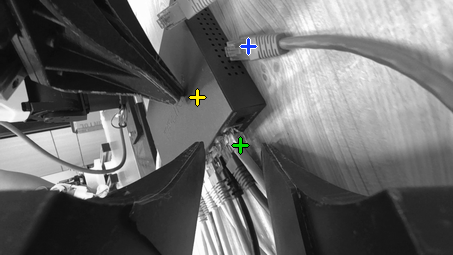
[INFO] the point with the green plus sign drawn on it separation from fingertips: 0.006 m
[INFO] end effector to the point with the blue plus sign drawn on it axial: 0.034 m
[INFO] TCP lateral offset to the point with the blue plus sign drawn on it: 0.007 m right
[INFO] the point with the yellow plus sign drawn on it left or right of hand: left
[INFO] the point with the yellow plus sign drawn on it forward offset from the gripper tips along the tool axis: 0.034 m
